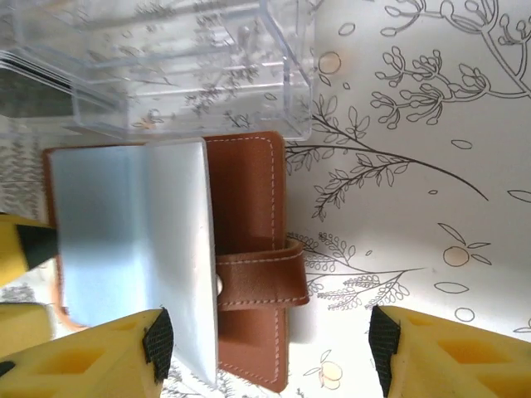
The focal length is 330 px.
how wide would u say the leather strap at <259, 279> is
a. 2.0 centimetres
b. 11.7 centimetres
c. 3.6 centimetres
d. 6.5 centimetres
a.
How long is it, the leather strap at <259, 279>?
a. 6.6 centimetres
b. 3.1 centimetres
b.
From this vantage point, how far off is the leather strap at <259, 279>?
a. 11.7 centimetres
b. 7.0 centimetres
a.
